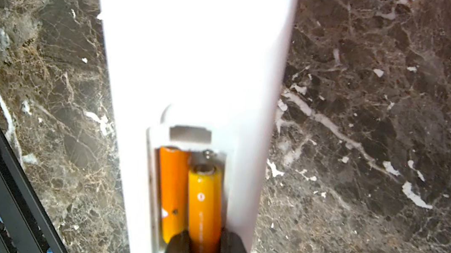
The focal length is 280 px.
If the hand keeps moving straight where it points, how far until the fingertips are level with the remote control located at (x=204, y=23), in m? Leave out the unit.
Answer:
0.005
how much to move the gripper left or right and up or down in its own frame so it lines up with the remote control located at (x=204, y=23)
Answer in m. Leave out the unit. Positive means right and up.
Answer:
0.002, 0.070
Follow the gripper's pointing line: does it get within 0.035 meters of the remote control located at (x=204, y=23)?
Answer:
no
